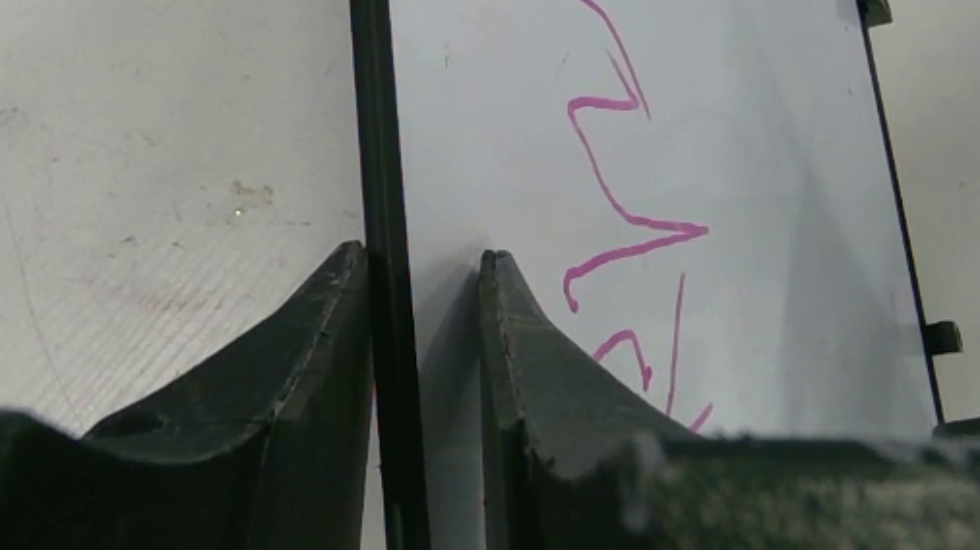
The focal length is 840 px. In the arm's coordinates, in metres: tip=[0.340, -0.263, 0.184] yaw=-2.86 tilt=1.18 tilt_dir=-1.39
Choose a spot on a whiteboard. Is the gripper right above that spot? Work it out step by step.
Whiteboard: at (643, 142)
Going straight down, the gripper lands at: (425, 266)
Offset right in the picture ≈ 0.058 m
Offset up in the picture ≈ 0.038 m
Picture right, in the arm's axes = (cos(yaw), sin(yaw)) = (cos(-2.86), sin(-2.86)) = (-0.961, -0.278)
Picture up, in the arm's axes = (-sin(yaw), cos(yaw)) = (0.278, -0.961)
Move = offset right × picture right + offset up × picture up = 0.058 × (-0.961, -0.278) + 0.038 × (0.278, -0.961) = (-0.045, -0.053) m
New position = tip + move = (0.340, -0.263) + (-0.045, -0.053) = (0.295, -0.316) m
Distance to move = √((-0.045)² + (-0.053)²) = 0.070 m
Lined up (within 0.02 m)? 0.070 ≥ 0.02, so no
